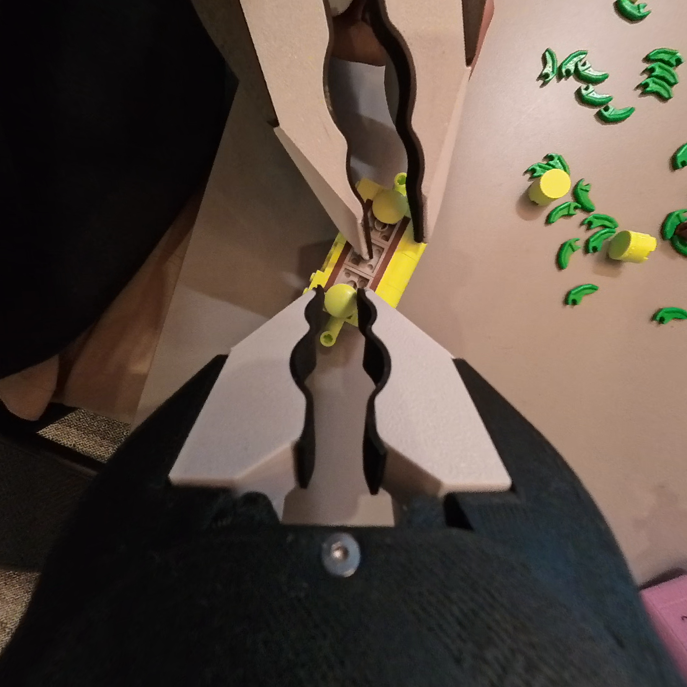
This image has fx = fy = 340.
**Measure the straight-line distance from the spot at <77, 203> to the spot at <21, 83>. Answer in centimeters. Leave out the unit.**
5.1

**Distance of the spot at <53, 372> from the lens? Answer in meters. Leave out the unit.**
0.239

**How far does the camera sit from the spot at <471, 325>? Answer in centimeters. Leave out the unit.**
19.7

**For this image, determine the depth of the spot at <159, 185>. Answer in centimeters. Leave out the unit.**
18.8

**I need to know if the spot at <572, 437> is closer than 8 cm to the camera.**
Nope

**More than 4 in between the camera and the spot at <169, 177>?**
Yep

